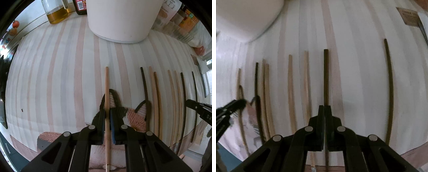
**please estimate depth for the point at (393,116)**
From the viewpoint of this photo, the point at (393,116) is 11.2 centimeters away.

**please estimate depth for the dark chopstick near (326,76)**
From the viewpoint of this photo, the dark chopstick near (326,76) is 13.6 centimeters away.

**please estimate depth for the point at (377,54)**
From the viewpoint of this photo, the point at (377,54) is 12.4 centimeters away.

